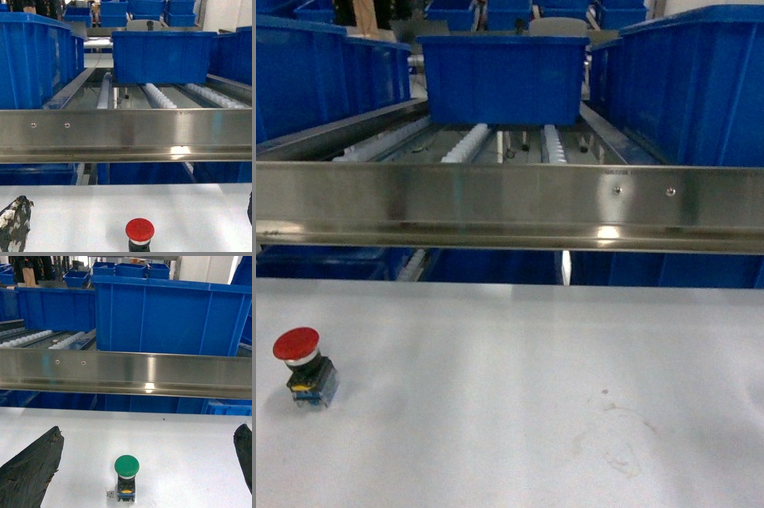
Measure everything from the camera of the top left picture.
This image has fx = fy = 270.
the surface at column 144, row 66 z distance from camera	94 centimetres
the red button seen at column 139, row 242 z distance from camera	34 centimetres
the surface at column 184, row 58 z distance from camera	94 centimetres
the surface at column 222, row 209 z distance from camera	49 centimetres
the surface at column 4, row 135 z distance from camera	45 centimetres
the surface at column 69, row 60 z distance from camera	85 centimetres
